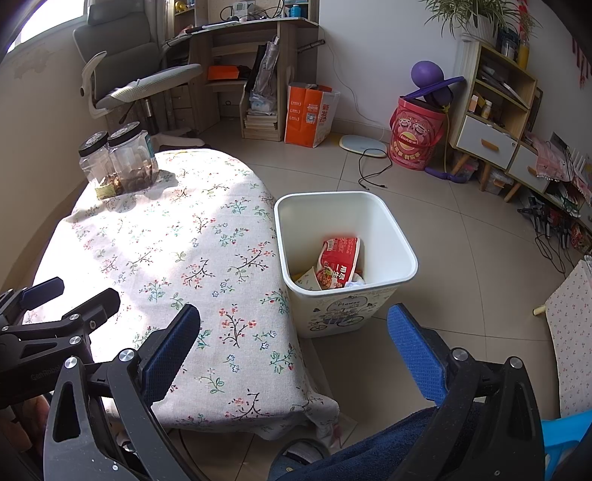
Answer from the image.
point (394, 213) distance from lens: 83.4 cm
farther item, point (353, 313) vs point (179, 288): point (353, 313)
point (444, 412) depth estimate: 4.0 cm
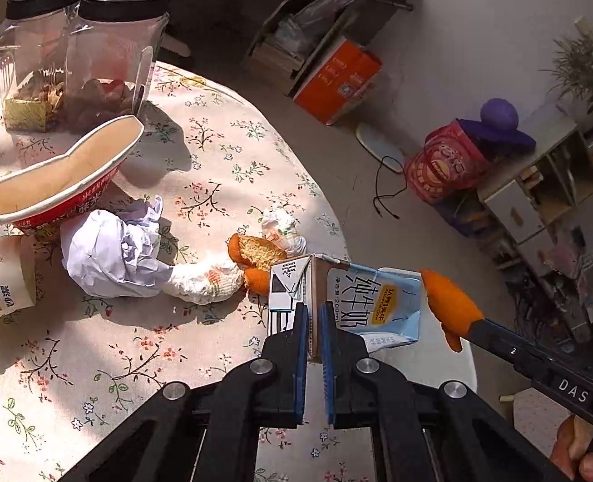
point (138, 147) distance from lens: 25.6 cm
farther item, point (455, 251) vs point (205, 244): point (455, 251)
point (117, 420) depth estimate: 14.1 cm
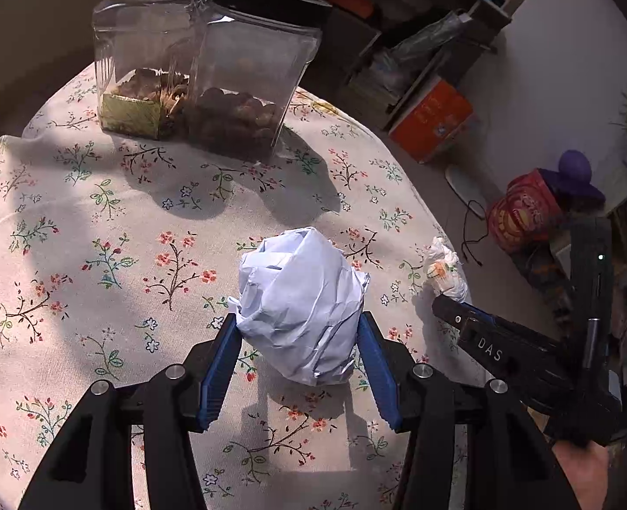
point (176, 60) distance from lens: 15.0 cm
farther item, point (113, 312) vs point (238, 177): point (238, 177)
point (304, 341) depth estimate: 9.8 cm
